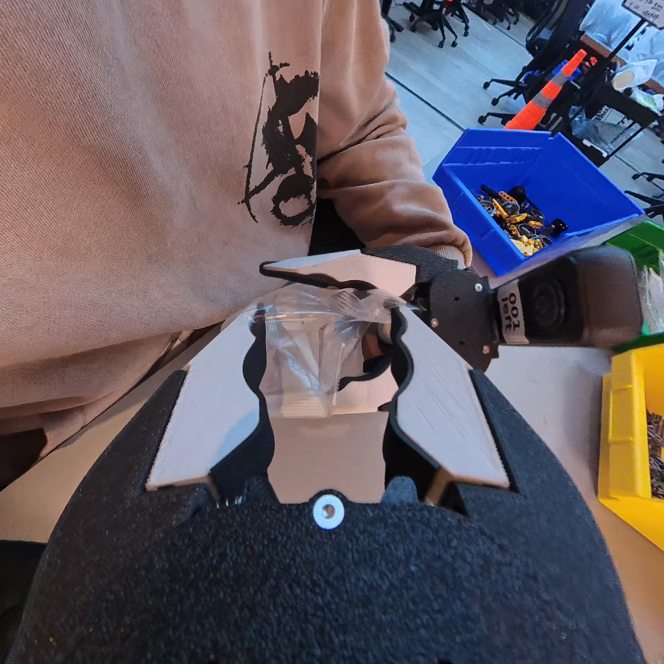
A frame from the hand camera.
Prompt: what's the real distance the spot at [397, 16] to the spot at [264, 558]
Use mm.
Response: 5041

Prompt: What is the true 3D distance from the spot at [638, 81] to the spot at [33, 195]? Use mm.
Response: 2798

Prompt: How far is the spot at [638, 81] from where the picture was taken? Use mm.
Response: 1617

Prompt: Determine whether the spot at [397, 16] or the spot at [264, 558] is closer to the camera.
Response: spot at [264, 558]

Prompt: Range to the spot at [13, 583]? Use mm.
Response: 147

